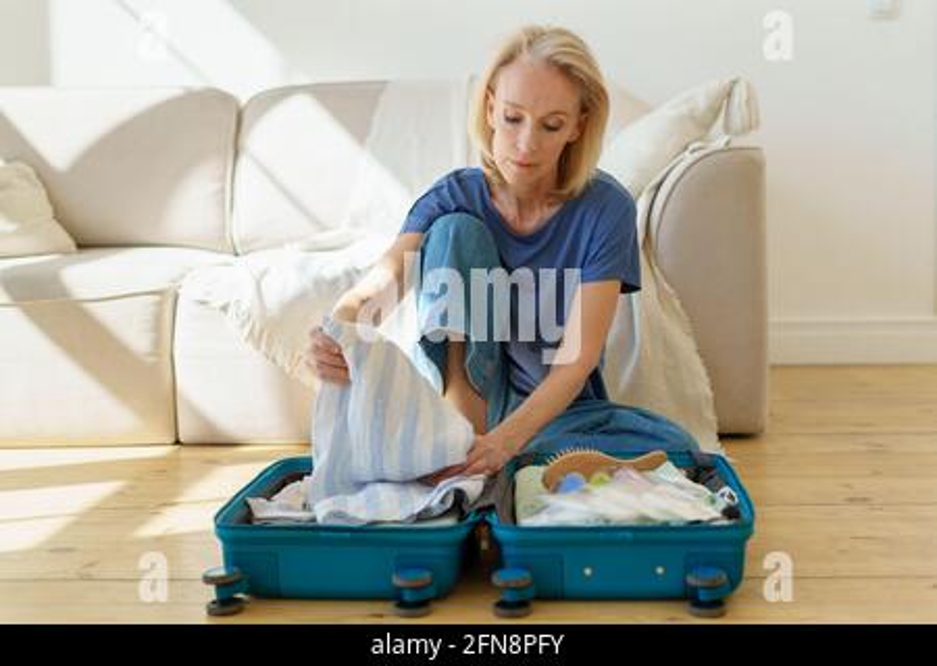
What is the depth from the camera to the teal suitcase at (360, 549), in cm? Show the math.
Opposite edges: (214, 529), (482, 518)
Real span parallel to the image plane ~ 31.3 cm
Span in the image = sqrt((482 - 214)**2 + (529 - 518)**2) = 268 px
Focal length ~ 1200 px
Distance = focal length * real span / span in the image = 1200 * 31.3 / 268 = 140.1 cm
